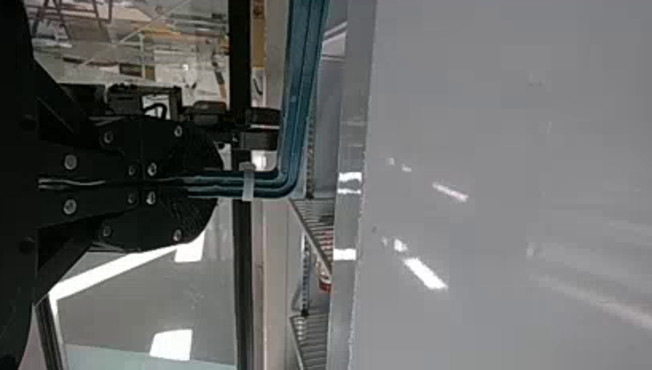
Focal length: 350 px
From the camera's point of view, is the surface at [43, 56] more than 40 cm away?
Yes.
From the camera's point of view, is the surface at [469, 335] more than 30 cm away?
No.
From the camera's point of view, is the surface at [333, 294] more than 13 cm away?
Yes.
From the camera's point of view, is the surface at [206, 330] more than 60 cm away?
Yes.
